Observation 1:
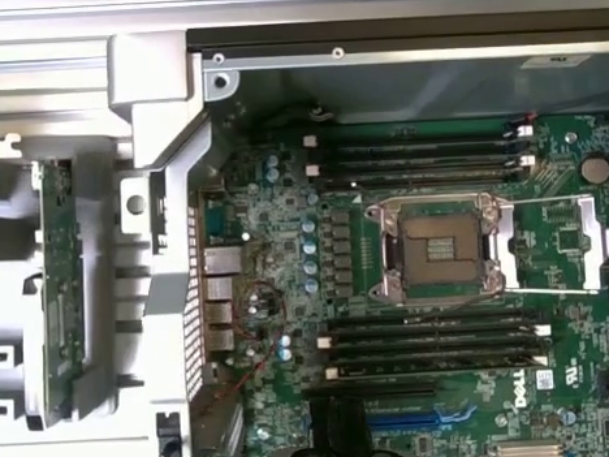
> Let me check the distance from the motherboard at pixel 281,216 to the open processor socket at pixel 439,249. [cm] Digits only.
11.3
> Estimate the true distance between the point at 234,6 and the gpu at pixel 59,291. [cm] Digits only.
24.4
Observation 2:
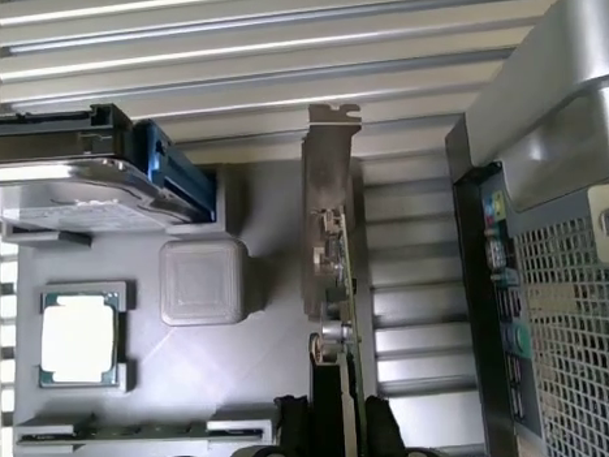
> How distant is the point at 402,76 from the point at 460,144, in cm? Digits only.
7.3
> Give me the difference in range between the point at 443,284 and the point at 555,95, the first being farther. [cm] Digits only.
14.4
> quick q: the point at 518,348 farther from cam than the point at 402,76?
No
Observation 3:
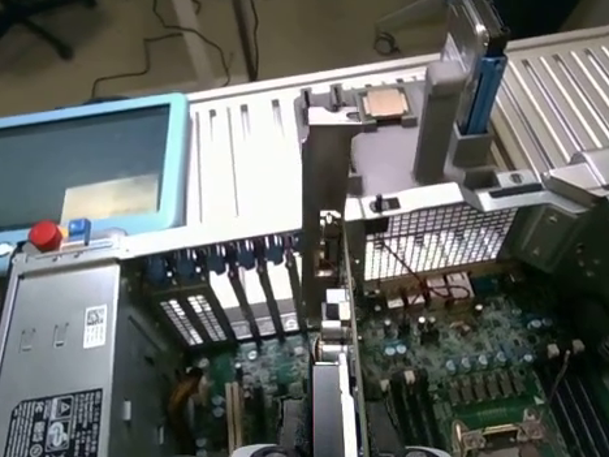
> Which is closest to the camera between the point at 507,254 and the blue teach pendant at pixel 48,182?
point at 507,254
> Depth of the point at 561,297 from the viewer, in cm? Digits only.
44.2
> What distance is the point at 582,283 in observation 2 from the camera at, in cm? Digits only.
19.3
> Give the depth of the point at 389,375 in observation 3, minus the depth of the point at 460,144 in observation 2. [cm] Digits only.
13.5
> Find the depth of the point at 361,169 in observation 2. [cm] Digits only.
32.3
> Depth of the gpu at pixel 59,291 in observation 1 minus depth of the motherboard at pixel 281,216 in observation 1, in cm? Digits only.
-5.1
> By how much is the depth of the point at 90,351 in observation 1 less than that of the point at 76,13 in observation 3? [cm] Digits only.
196.9
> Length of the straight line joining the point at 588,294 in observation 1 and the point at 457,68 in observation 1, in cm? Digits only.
21.9
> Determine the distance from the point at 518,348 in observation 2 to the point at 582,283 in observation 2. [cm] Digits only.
8.5
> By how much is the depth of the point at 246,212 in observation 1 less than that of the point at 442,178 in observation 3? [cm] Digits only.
18.9
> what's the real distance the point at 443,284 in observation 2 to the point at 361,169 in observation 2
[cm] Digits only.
8.7
